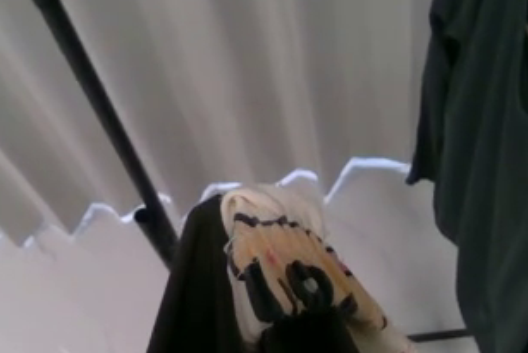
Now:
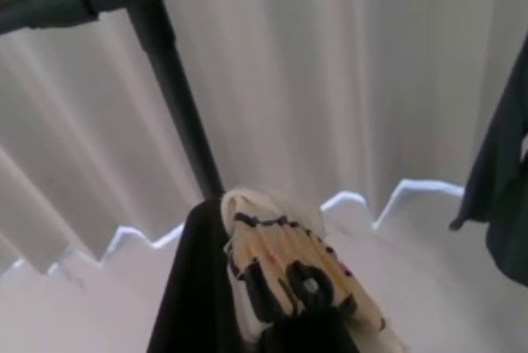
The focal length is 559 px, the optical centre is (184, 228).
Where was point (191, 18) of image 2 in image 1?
[144, 0]
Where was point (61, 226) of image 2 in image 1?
[34, 199]
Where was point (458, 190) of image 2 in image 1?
[404, 166]
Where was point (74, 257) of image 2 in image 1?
[49, 231]
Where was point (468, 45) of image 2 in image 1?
[397, 28]
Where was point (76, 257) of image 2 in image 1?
[51, 231]
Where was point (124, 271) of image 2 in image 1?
[96, 245]
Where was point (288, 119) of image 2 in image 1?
[239, 98]
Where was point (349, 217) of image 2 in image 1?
[304, 194]
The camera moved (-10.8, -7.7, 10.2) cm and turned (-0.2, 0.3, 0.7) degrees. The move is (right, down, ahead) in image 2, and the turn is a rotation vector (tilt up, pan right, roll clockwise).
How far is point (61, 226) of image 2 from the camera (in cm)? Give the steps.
Same point in image 1: (34, 199)
Lens distortion: small
Corrected for the turn = (34, 199) rotated by (0.2, -0.3, -0.7) degrees = (30, 199)
Parallax in x = 30 - 61 = -31 px
Pixels from centre = 30 - 184 = -154 px
Depth = (focal length × move right - pixels from centre × move ahead) / parallax = (559 × (-10.8) - (-154) × 10.2) / (-31) = (-6037.2 - (-1570.8)) / (-31) = -4466.4 / (-31) = 144.1 cm
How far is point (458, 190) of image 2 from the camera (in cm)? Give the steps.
Same point in image 1: (404, 166)
Lens distortion: small
Corrected for the turn = (404, 166) rotated by (0.2, -0.3, -0.7) degrees = (400, 161)
Parallax in x = 400 - 458 = -58 px
Pixels from centre = 400 - 184 = 216 px
Depth = (focal length × move right - pixels from centre × move ahead) / parallax = (559 × (-10.8) - 216 × 10.2) / (-58) = (-6037.2 - 2203.2) / (-58) = -8240.4 / (-58) = 142.1 cm
